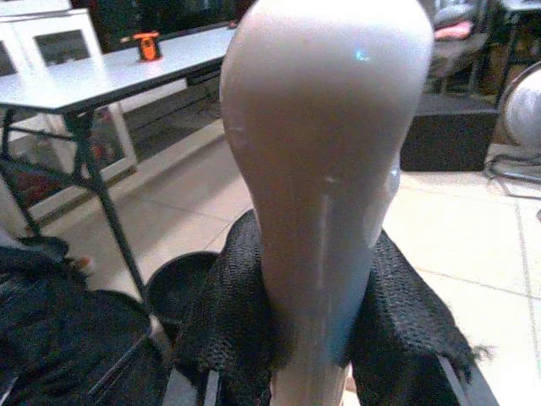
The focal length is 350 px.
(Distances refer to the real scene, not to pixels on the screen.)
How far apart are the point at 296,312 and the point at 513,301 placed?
1153 mm

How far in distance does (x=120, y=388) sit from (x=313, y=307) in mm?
742

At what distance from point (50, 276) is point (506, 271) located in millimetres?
1343

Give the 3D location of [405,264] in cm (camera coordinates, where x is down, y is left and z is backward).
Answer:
(1.2, -2.7, -7.1)

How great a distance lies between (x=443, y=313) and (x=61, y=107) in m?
0.791

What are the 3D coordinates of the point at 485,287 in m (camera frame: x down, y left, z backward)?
(0.243, -0.621, -1.014)

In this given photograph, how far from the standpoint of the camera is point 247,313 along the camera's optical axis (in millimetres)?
61

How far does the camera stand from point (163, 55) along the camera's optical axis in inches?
46.45

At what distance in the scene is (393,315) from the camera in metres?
0.060

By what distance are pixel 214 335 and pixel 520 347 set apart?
1.065 metres

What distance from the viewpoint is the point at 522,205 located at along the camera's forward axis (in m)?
1.332

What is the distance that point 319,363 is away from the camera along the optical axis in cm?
7.0

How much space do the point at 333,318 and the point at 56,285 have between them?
41.18 inches

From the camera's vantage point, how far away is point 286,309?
0.062m

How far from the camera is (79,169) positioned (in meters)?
0.870

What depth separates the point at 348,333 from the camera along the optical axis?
0.067 metres

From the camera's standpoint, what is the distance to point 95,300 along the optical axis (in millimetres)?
839

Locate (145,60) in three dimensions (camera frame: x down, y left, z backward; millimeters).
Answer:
(-466, 414, -1116)
